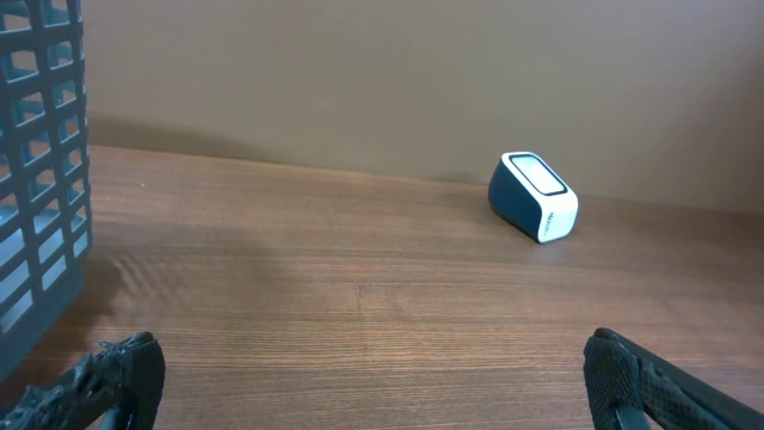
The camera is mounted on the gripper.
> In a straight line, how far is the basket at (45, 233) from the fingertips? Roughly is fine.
25 centimeters.
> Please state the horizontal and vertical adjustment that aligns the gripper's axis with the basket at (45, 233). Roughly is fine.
21 centimeters left / 4 centimeters down.
